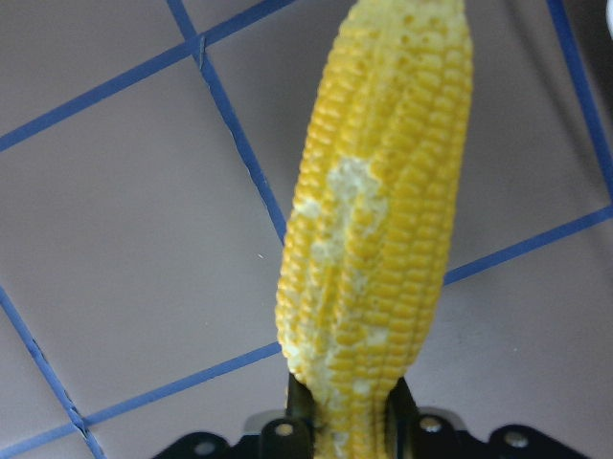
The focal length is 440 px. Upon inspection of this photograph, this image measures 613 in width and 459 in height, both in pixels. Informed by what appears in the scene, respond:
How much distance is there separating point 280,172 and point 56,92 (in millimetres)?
179

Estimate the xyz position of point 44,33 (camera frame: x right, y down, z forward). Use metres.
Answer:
(-0.195, -0.146, 0.325)

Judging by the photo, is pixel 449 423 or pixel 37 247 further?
pixel 37 247

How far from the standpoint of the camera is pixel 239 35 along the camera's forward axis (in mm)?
321

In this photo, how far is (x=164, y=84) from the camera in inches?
12.99

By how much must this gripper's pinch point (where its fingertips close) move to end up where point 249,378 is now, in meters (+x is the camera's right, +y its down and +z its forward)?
(-0.063, 0.068, 0.219)

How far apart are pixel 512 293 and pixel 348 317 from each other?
0.282 metres

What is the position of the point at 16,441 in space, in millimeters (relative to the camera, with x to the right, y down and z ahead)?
(-267, 192, 403)

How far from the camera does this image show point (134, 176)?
0.346 meters

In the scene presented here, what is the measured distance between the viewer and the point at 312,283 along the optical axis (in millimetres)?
120

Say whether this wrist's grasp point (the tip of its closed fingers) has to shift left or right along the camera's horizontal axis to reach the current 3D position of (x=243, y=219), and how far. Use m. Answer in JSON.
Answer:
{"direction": "left", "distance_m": 0.064}

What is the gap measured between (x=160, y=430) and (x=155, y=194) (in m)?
0.211

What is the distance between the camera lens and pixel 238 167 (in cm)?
34.2

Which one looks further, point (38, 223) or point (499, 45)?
point (38, 223)

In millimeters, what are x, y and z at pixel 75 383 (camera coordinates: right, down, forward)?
(-205, 134, 388)

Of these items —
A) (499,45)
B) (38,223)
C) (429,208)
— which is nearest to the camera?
(429,208)

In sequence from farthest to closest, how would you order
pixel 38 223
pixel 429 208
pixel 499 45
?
pixel 38 223
pixel 499 45
pixel 429 208

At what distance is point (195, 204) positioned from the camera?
34.9 centimetres

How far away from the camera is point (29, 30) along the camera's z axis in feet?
1.066

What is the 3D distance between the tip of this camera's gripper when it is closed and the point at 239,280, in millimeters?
213

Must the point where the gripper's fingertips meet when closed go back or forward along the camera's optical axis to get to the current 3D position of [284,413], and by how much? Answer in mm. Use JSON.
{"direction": "back", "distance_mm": 36}

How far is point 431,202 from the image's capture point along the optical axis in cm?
11.3

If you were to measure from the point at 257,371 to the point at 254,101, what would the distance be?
0.726 ft

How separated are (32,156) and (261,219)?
0.185 m

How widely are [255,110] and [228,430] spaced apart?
0.275 m

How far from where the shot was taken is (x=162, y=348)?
377 millimetres

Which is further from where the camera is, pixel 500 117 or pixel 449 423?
pixel 500 117
